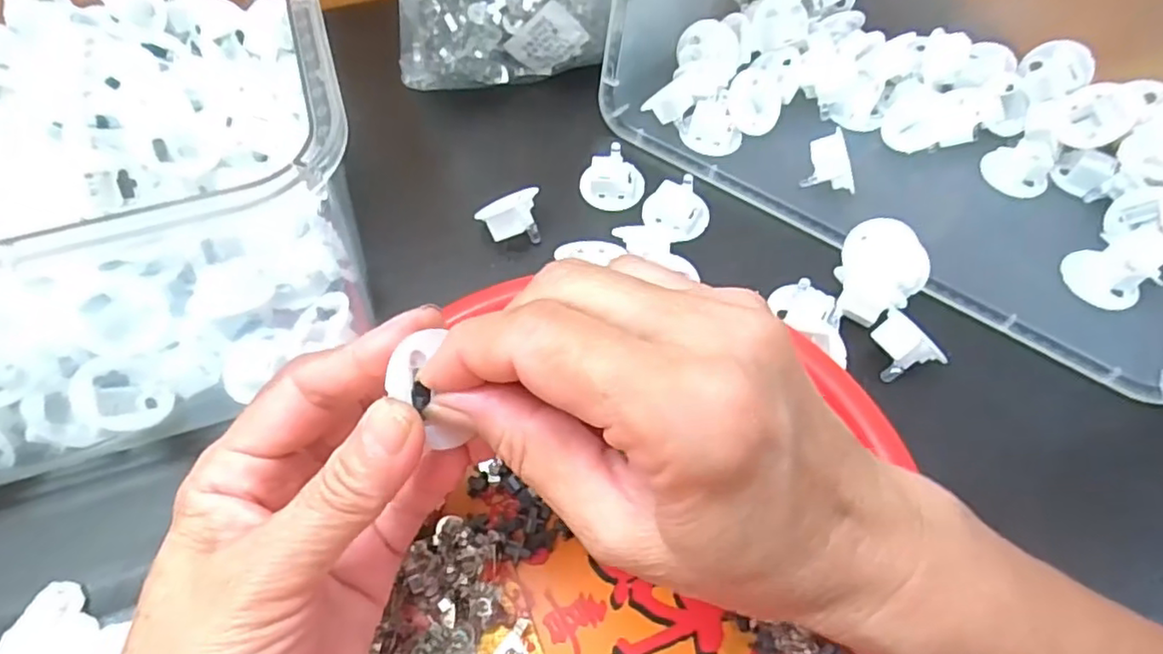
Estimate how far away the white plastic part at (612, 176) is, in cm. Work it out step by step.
Edge pixels: (592, 156), (629, 208)
Real size ≈ 3.2 cm
Size in pixels = sqrt((629 - 592)^2 + (208 - 156)^2) = 64 px
Focal length ≈ 640 px
Depth = focal length * real size / size in pixels = 640 * 3.2 / 64 = 32.0 cm
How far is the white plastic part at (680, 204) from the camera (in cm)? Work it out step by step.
Edge pixels: (662, 181), (692, 240)
Real size ≈ 3.2 cm
Size in pixels = sqrt((692 - 662)^2 + (240 - 181)^2) = 66 px
Depth = focal length * real size / size in pixels = 640 * 3.2 / 66 = 31.0 cm
